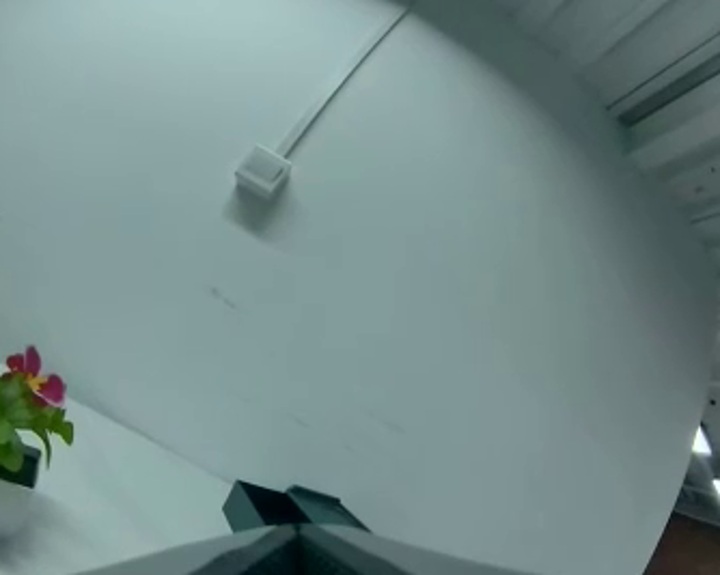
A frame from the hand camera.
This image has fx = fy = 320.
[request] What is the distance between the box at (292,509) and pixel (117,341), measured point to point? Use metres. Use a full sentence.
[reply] From the box at (292,509) to pixel (117,341) it is 0.468 m.
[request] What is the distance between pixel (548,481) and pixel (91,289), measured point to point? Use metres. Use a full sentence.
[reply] From pixel (548,481) to pixel (91,289) it is 1.213 m.
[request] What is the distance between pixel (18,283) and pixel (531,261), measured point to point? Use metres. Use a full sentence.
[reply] From pixel (18,283) to pixel (531,261) it is 1.232 m.
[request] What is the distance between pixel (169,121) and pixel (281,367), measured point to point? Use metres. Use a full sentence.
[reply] From pixel (169,121) to pixel (281,367) it is 0.617 m.
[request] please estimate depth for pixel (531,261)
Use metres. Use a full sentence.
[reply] From the viewpoint of this photo, pixel (531,261) is 0.872 m away.
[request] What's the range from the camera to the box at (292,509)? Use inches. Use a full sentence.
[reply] In camera coordinates, the box at (292,509) has a depth of 18.1 in.
